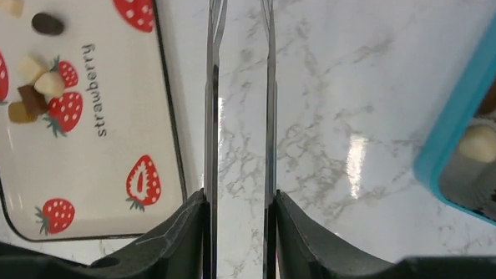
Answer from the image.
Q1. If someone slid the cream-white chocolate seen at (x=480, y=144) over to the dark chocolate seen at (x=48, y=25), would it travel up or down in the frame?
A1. up

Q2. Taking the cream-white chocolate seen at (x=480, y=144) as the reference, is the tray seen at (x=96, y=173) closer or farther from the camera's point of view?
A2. farther

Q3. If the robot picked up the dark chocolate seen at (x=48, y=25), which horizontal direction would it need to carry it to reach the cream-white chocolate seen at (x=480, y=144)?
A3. right

